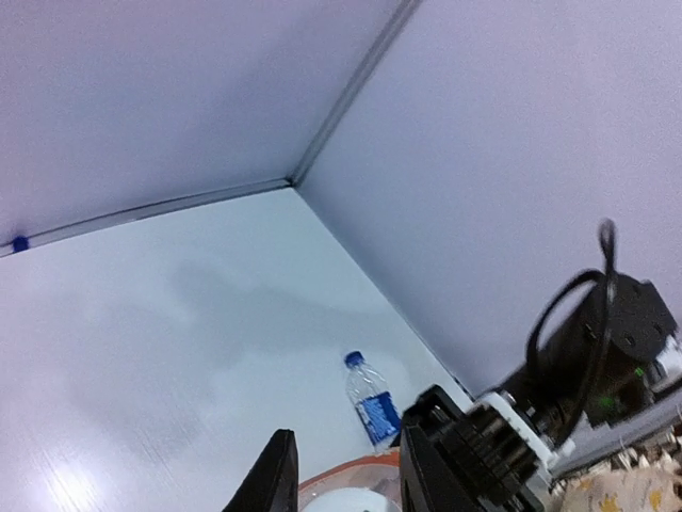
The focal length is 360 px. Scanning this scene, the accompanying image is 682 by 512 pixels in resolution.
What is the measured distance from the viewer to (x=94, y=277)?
1.645ft

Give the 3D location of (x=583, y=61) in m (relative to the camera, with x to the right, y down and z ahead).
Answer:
(0.441, -0.333, 0.480)

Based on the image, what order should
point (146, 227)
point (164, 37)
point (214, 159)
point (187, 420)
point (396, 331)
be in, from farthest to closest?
point (396, 331)
point (214, 159)
point (146, 227)
point (187, 420)
point (164, 37)

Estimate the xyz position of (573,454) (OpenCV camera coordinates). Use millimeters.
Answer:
(586, 499, 659)

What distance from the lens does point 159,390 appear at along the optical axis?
45.1cm

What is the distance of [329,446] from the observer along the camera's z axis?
52.3cm

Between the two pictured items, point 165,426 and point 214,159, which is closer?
point 165,426

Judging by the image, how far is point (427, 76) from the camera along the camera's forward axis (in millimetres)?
669

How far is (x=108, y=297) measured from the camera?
0.496 metres

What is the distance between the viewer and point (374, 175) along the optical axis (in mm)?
810

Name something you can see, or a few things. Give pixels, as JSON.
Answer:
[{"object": "whitish cap", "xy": [350, 499]}]

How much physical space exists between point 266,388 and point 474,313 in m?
0.464

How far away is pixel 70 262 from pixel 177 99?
316 millimetres

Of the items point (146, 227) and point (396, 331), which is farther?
point (396, 331)

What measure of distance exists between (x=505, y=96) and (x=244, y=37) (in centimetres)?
47.2

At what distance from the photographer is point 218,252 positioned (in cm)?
67.2

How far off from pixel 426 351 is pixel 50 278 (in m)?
0.746

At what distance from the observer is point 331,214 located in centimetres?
91.2
